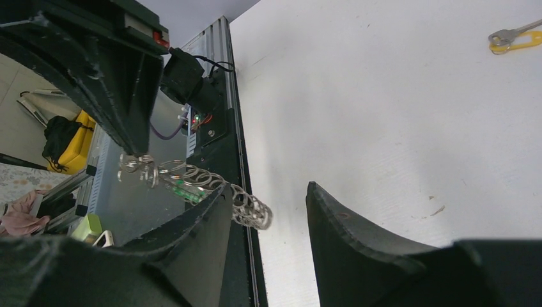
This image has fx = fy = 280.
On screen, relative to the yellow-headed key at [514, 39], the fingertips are lower.
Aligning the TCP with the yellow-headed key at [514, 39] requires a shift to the right.
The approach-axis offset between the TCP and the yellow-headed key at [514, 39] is 9.1 inches.
